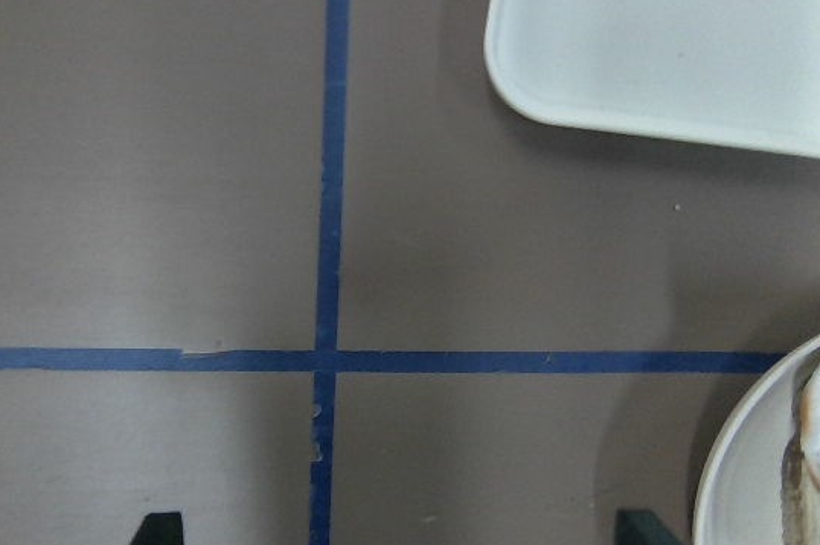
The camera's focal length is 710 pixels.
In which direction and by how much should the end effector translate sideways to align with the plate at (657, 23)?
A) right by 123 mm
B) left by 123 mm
A
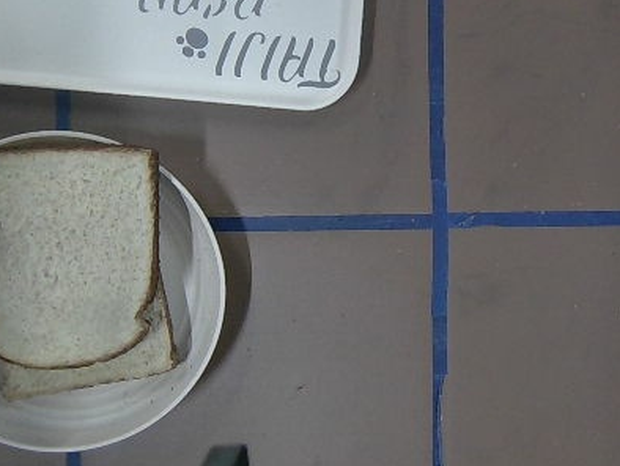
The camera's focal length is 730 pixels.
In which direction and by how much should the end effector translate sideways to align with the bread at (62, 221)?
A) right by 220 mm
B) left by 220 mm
B
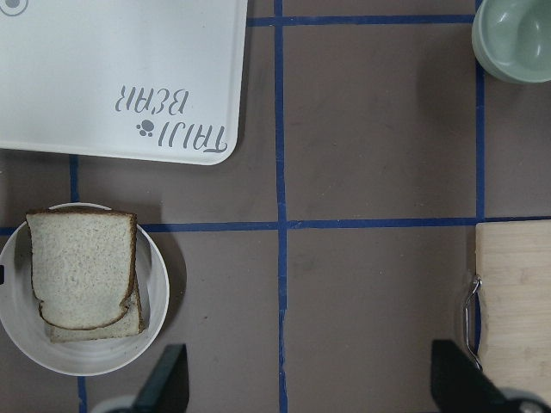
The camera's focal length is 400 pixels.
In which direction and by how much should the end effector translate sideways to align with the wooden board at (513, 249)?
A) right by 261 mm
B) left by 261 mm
A
